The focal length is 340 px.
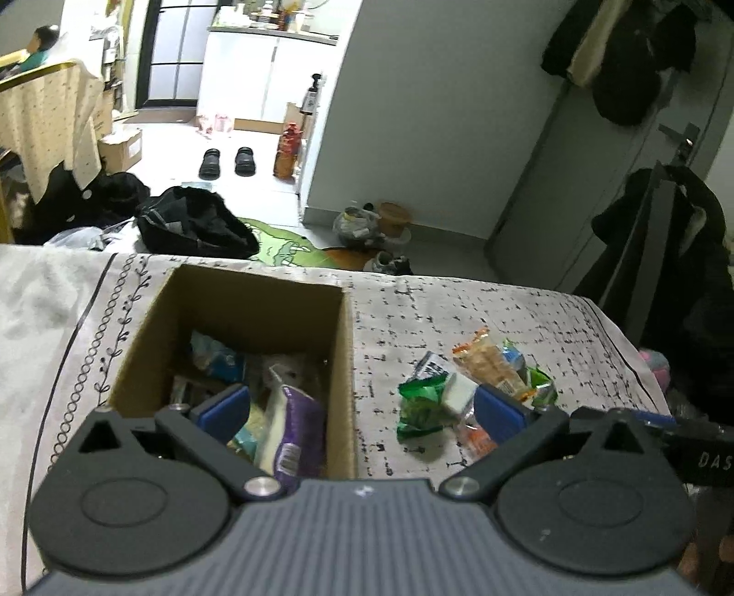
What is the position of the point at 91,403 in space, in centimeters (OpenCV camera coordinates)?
(-25.2, 9.1, 23.3)

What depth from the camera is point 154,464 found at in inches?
2.29

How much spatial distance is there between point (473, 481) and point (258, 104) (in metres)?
2.568

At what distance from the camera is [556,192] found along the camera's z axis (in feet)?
3.963

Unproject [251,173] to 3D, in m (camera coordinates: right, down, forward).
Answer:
(-0.580, -0.686, 1.612)

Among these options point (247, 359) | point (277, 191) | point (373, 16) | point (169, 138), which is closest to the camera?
point (247, 359)

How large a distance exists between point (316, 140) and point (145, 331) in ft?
4.030

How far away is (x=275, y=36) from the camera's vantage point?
1.691m

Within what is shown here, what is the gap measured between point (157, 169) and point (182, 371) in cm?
169.2

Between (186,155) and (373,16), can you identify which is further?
(186,155)

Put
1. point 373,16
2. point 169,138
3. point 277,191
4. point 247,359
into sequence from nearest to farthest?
point 247,359
point 373,16
point 277,191
point 169,138

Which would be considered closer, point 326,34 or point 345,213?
point 345,213

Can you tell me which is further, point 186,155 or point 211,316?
point 186,155

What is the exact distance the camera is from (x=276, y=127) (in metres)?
2.145

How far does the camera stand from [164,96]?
216.5 centimetres

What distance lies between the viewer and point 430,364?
355mm

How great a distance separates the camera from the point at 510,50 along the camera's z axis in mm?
958

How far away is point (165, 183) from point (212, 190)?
0.857ft

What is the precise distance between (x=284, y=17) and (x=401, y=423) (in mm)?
2651

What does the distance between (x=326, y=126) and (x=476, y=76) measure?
2.044 ft

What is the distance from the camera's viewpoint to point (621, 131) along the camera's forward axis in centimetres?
84.7

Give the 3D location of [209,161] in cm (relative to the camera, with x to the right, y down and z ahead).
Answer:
(-76.7, -72.0, 147.3)

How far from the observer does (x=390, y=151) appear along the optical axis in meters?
1.260
